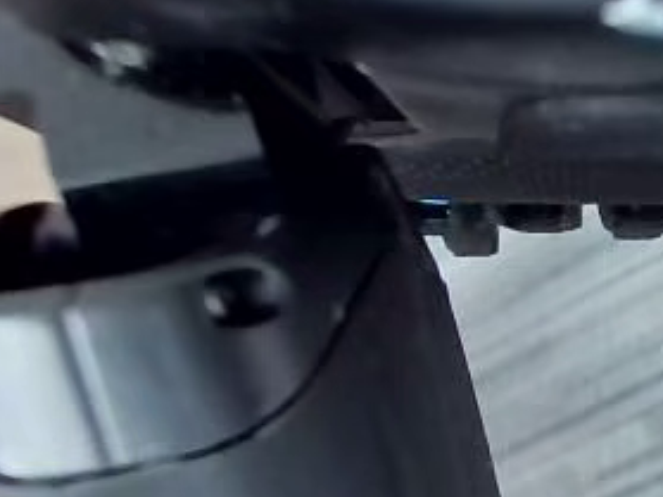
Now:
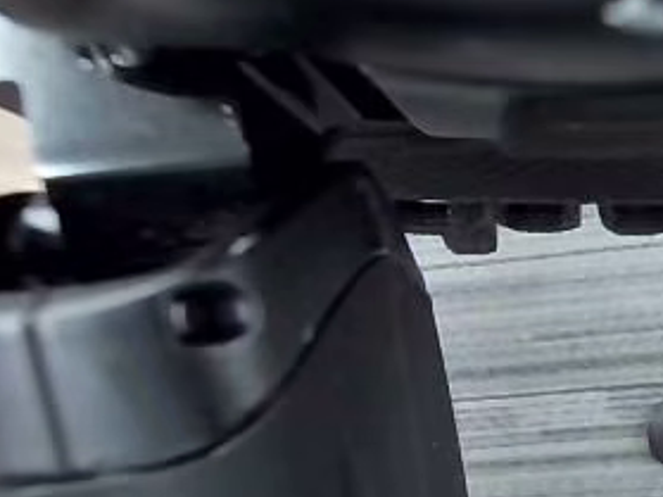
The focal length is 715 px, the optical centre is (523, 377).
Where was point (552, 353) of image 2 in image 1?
[586, 395]
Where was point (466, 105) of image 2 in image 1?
on the gripper
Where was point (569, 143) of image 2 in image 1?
on the gripper
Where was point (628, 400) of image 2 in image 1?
out of view
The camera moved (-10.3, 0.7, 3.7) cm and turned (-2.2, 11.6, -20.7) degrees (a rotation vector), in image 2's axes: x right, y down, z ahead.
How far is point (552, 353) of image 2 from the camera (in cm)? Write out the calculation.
Match in image 1: (586, 395)
Lens distortion: small
Without the rotation = (586, 395) rotated by (2.2, -11.6, 20.7) degrees = (438, 363)
Shift in x = 438 - 552 = -114 px
Pixels from centre = 438 - 523 = -85 px
Depth = (focal length · move right - pixels from centre · move ahead) / shift = (715 · (-10.3) - (-85) · 3.7) / (-114) = (-7364.5 - (-314.5)) / (-114) = -7050 / (-114) = 61.8 cm
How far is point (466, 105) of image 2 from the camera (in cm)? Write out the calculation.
Match in image 1: it moves with the camera, so can't triangulate
Depth by eye ≈ 5.8 cm
